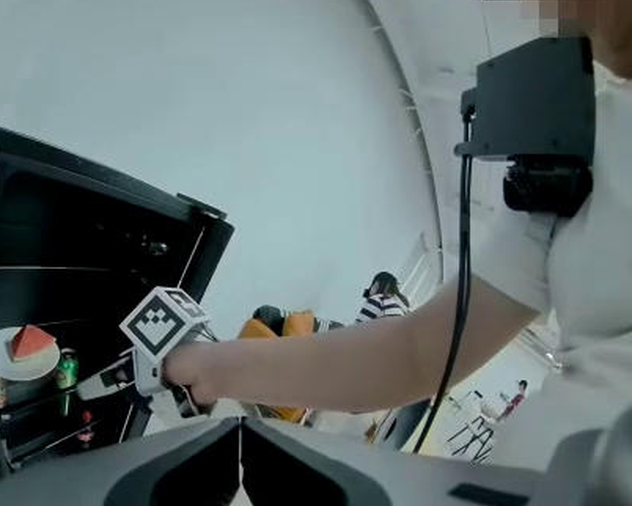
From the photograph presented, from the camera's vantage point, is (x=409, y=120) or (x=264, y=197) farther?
(x=409, y=120)

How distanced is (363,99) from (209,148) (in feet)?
3.821

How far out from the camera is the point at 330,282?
2.182 metres

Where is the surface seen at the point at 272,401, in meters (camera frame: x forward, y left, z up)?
(0.224, 0.040, -0.161)

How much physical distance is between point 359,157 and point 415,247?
2.367m

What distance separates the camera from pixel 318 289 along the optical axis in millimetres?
2085

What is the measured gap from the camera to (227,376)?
215 mm

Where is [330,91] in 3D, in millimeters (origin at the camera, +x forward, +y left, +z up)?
(1364, -131, 951)

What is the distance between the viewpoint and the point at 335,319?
258.8 cm

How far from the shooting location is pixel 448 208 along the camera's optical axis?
3.393m

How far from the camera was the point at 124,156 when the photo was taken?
0.708 meters

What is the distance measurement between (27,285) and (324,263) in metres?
1.845

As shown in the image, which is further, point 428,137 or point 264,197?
point 428,137

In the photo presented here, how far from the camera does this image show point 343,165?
1.691m

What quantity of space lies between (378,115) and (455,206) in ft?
6.973

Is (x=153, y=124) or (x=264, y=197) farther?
(x=264, y=197)

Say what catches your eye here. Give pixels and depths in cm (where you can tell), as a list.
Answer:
- plate [29,370]: 17.6 cm
- fridge [54,219]

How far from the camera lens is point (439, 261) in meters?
5.118
